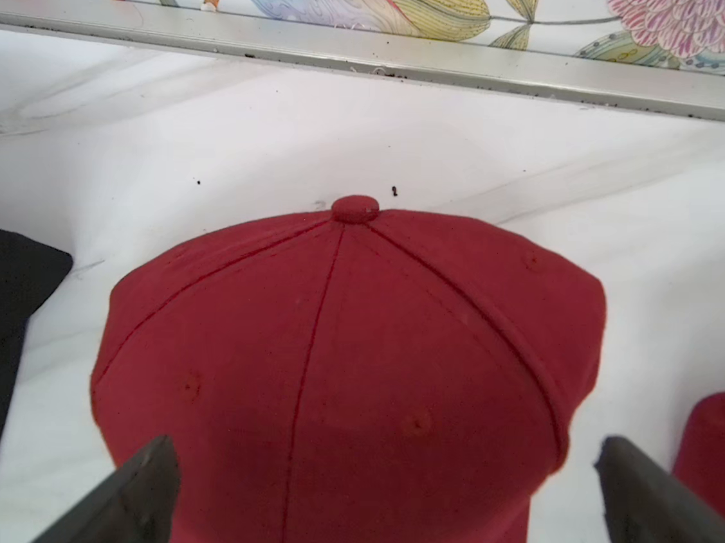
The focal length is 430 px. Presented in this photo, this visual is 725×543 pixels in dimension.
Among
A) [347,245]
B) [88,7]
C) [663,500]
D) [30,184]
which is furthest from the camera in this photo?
[88,7]

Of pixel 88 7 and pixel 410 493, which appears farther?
pixel 88 7

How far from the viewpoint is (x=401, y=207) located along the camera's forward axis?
0.220m

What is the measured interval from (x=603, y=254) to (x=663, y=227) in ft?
0.111

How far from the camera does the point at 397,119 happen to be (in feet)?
0.756

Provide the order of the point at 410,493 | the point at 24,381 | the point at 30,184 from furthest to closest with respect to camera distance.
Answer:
the point at 30,184 > the point at 24,381 > the point at 410,493

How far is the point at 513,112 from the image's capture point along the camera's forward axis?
22.5 cm

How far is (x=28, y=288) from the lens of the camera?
0.204 meters

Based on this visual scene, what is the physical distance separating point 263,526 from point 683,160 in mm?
241

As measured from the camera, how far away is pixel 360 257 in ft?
0.417

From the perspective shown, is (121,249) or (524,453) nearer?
(524,453)

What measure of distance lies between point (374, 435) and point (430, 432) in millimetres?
13

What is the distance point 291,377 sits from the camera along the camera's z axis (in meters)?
0.113

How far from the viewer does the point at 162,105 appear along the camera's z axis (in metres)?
0.246

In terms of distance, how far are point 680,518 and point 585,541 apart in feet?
0.433

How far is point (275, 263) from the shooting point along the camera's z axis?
0.429 ft

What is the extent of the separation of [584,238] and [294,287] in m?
0.154

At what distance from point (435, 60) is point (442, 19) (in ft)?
0.081

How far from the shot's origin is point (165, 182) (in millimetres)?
235

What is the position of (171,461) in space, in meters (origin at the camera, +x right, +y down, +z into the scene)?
(-0.041, 0.038, 0.101)

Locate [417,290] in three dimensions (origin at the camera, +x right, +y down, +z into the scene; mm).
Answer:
(16, 4, 120)

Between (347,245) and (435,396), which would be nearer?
(435,396)

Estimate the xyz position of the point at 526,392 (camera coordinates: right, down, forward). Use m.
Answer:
(0.042, 0.028, 0.111)
